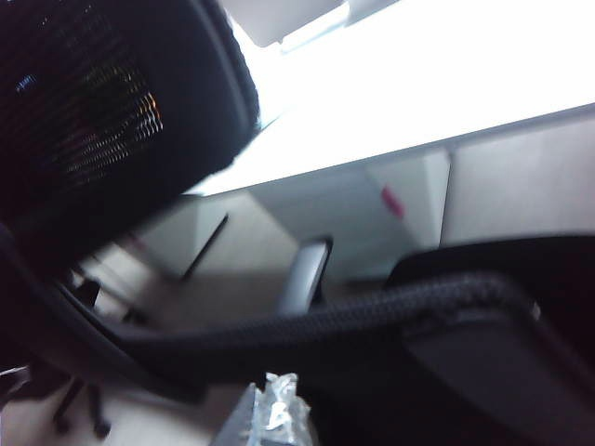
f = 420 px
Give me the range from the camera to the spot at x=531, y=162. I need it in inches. 64.9 inches
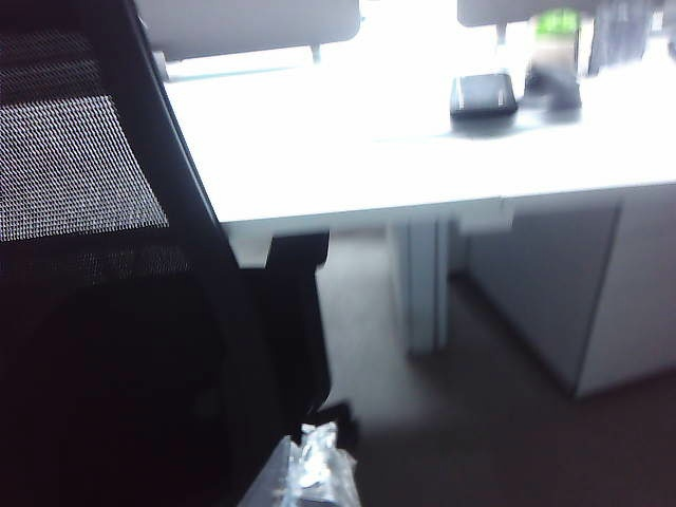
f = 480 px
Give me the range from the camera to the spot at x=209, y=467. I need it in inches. 26.1 inches
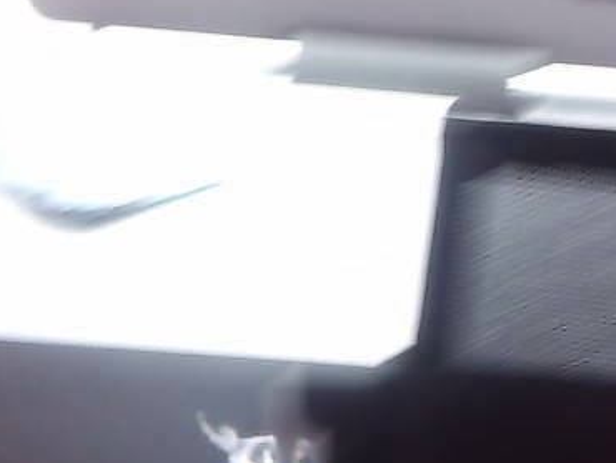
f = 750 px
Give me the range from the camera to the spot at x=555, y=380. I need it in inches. 20.4 inches
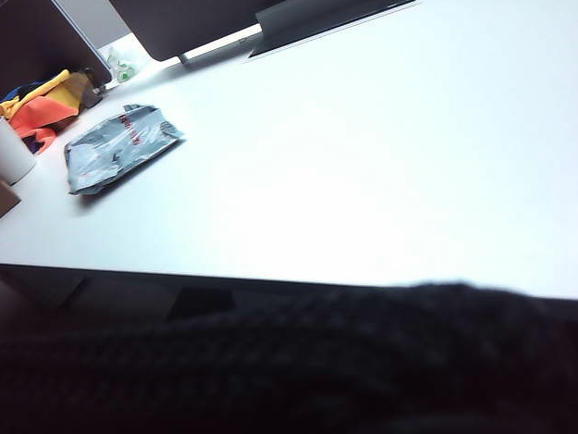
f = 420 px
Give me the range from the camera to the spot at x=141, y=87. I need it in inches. 53.5 inches
